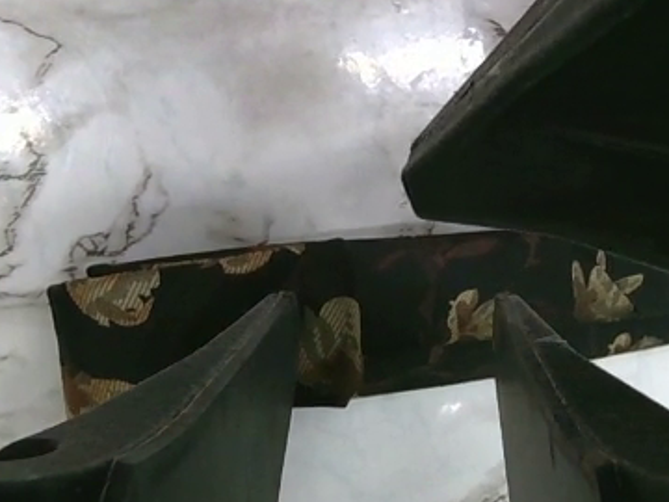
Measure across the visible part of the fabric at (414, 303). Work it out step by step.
Actual span ≈ 4.2 cm
Endpoints: (410, 239), (421, 386)
Span in the image = √((421 − 410)² + (386 − 239)²) = 147 px
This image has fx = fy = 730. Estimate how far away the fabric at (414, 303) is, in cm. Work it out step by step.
Depth = focal length × actual span / span in the image = 730 × 4.2 / 147 = 20.9 cm
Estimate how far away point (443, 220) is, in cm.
13.6
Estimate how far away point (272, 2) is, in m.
0.190
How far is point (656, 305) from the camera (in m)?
0.236
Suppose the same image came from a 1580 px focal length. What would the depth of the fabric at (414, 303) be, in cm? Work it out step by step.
Depth = focal length × actual span / span in the image = 1580 × 4.2 / 147 = 45.1 cm
